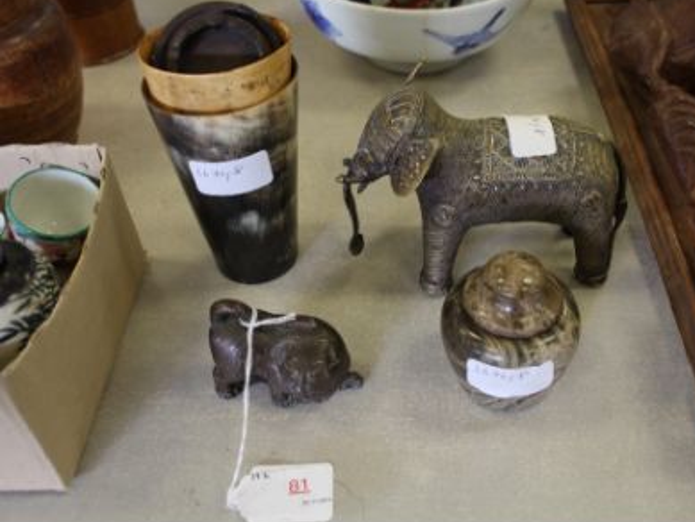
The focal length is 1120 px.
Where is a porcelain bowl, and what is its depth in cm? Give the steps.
Location: (418, 24)
Edge pixels: (315, 24), (522, 11)
Apparent span = sqrt((522 - 315)^2 + (24 - 11)^2) = 207 px
True span ≈ 13.1 cm
Distance from the camera = focal length * true span / apparent span = 1120 * 13.1 / 207 = 70.9 cm
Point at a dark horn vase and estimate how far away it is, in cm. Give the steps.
Location: (217, 165)
Edge pixels: (220, 113), (268, 279)
Apparent span = sqrt((268 - 220)^2 + (279 - 113)^2) = 173 px
True span ≈ 8.7 cm
Distance from the camera = focal length * true span / apparent span = 1120 * 8.7 / 173 = 56.3 cm
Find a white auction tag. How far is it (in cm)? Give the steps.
Location: (284, 494)
Edge pixels: (227, 499), (333, 490)
Apparent span = sqrt((333 - 227)^2 + (499 - 490)^2) = 106 px
True span ≈ 5.0 cm
Distance from the camera = focal length * true span / apparent span = 1120 * 5.0 / 106 = 52.8 cm
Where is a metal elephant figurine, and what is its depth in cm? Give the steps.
Location: (488, 179)
Edge pixels: (356, 154), (624, 211)
Apparent span = sqrt((624 - 356)^2 + (211 - 154)^2) = 274 px
True span ≈ 13.7 cm
Distance from the camera = focal length * true span / apparent span = 1120 * 13.7 / 274 = 56.0 cm
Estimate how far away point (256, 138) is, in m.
0.55
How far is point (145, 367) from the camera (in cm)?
58.2
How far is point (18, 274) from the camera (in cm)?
50.3
